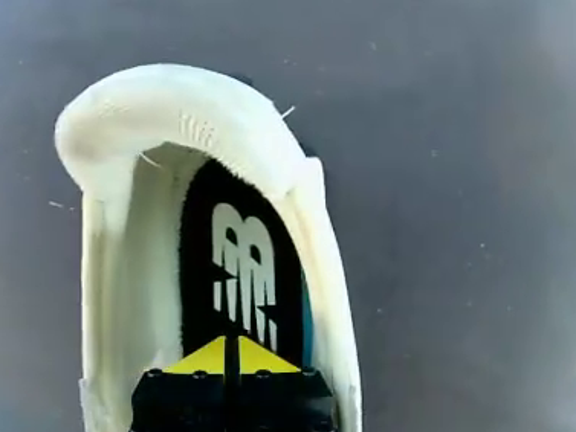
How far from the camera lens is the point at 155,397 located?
6.5cm

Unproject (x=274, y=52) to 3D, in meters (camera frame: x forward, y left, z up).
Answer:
(0.170, 0.005, 0.094)

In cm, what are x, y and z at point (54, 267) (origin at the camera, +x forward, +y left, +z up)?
(15.6, 13.9, -3.2)

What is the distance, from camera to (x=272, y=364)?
8.7cm

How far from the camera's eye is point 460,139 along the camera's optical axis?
177 mm

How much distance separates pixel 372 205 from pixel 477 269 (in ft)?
0.275

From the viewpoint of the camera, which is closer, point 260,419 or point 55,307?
point 260,419

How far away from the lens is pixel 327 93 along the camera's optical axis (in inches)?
6.74

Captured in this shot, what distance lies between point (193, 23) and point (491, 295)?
253mm

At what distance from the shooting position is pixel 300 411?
6.9 centimetres

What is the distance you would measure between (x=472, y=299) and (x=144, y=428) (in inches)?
7.50

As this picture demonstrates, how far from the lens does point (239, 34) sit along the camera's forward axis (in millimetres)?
169

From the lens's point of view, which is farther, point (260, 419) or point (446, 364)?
point (446, 364)

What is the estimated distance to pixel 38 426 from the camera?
14.9cm

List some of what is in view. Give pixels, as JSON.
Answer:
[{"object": "black insole", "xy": [242, 269]}]

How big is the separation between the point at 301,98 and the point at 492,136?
13.0 centimetres

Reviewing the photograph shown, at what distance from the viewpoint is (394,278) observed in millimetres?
171
